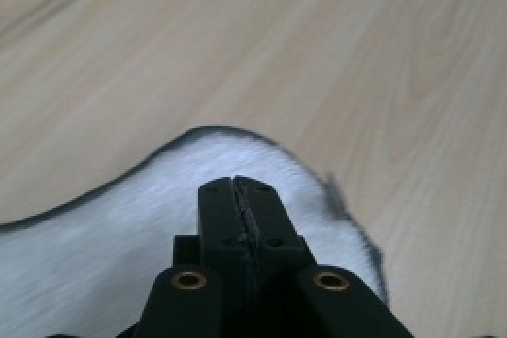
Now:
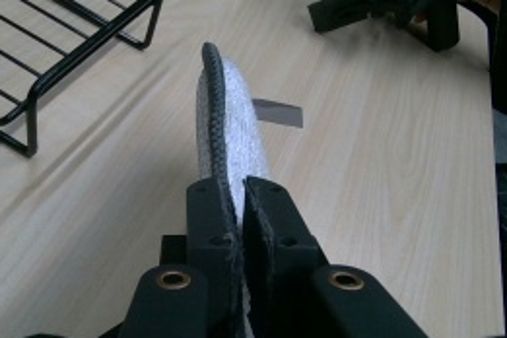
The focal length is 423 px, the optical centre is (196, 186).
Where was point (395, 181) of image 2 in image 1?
[421, 58]
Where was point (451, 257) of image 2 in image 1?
[484, 141]
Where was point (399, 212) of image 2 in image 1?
[420, 90]
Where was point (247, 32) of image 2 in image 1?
out of view
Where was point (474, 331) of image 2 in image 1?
[501, 222]
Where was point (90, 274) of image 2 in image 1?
[31, 127]
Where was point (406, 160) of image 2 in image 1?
[442, 37]
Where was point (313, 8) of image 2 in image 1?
out of view
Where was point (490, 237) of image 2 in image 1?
out of view
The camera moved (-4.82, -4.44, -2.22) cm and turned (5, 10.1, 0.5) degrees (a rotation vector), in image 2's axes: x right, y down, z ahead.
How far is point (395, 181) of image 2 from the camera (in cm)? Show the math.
Same point in image 1: (421, 58)
Lens distortion: small
Without the rotation = (421, 58) rotated by (-5, -10.1, -0.5) degrees = (328, 104)
Disparity in y = 104 − 181 = -77 px
Pixels from centre = 104 − 186 = -82 px
Depth = (focal length × move down − pixels from centre × move ahead) / disparity = (423 × (-4.44) − (-82) × (-2.22)) / (-77) = (-1878.12 − 182.04) / (-77) = -2060.16 / (-77) = 26.8 cm
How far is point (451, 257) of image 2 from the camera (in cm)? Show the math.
Same point in image 1: (484, 141)
Lens distortion: small
Without the rotation = (484, 141) rotated by (-5, -10.1, -0.5) degrees = (384, 179)
Disparity in y = 179 − 257 = -78 px
Pixels from centre = 179 − 186 = -7 px
Depth = (focal length × move down − pixels from centre × move ahead) / disparity = (423 × (-4.44) − (-7) × (-2.22)) / (-78) = (-1878.12 − 15.54) / (-78) = -1893.66 / (-78) = 24.3 cm
